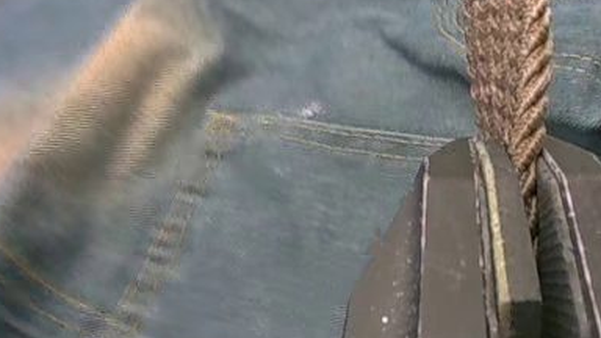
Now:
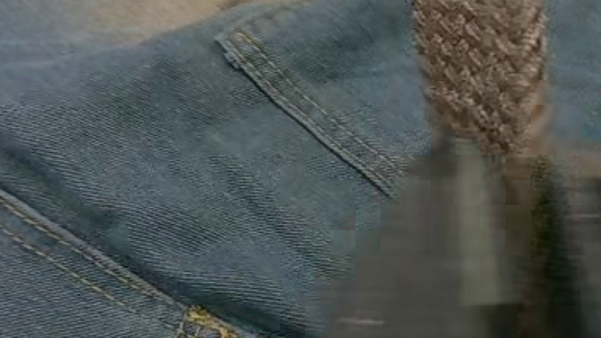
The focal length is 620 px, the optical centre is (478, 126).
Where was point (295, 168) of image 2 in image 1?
out of view
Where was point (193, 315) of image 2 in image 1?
hidden
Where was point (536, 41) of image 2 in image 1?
moved
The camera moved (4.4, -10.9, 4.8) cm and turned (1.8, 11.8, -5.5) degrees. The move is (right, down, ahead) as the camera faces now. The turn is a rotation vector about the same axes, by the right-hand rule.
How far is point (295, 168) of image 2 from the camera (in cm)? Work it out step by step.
In image 1: out of view, so can't triangulate
Estimated depth ≈ 22.7 cm
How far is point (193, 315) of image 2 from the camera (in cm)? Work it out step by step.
In image 1: hidden, so can't triangulate
Estimated depth ≈ 19.9 cm
